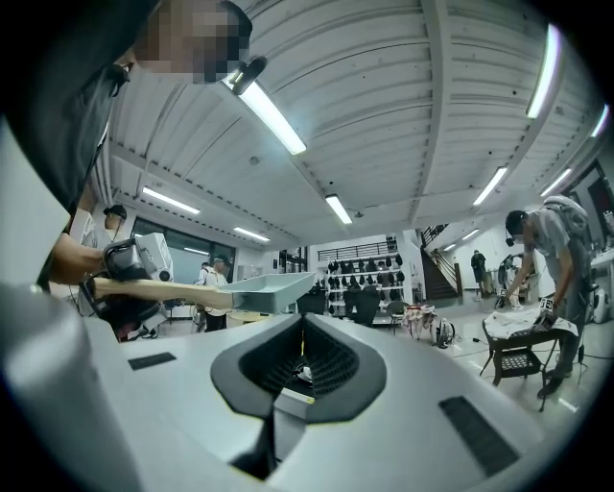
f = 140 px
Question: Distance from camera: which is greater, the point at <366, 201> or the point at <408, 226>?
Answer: the point at <408, 226>

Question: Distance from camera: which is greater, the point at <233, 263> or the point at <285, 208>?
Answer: the point at <233, 263>

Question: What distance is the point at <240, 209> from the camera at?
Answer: 10.3 feet

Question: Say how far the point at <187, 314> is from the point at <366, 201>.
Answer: 17.6 feet

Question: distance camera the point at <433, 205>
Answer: 8.8 feet

